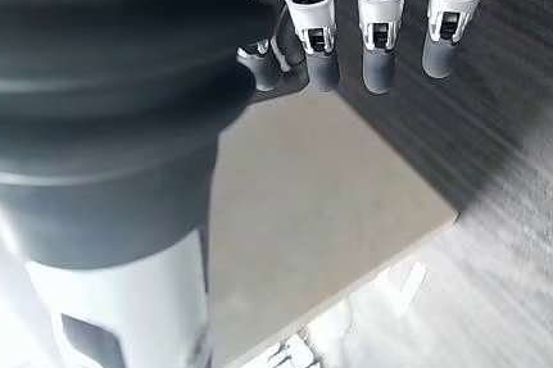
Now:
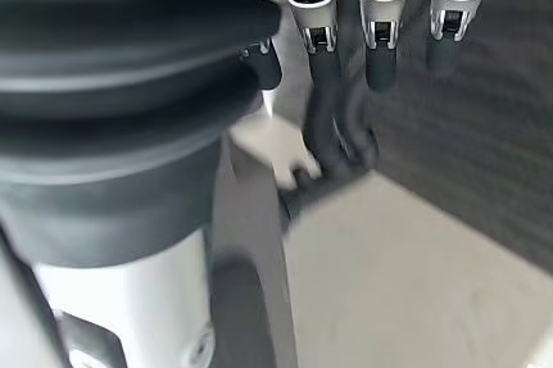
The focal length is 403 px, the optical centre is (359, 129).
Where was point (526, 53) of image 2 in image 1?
hidden
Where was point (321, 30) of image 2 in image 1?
on the gripper
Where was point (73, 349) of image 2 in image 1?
on the gripper
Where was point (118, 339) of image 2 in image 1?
on the gripper
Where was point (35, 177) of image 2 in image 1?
on the gripper
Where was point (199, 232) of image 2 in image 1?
on the gripper
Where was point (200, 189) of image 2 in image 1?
on the gripper
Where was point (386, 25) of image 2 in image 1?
on the gripper
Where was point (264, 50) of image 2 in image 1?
on the gripper
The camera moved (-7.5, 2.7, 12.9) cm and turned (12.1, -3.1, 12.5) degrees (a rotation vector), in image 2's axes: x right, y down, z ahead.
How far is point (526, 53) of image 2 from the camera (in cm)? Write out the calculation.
In image 1: hidden, so can't triangulate
Depth ≈ 68.4 cm
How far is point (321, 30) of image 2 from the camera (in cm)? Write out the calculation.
In image 1: it moves with the camera, so can't triangulate
Depth ≈ 15.7 cm
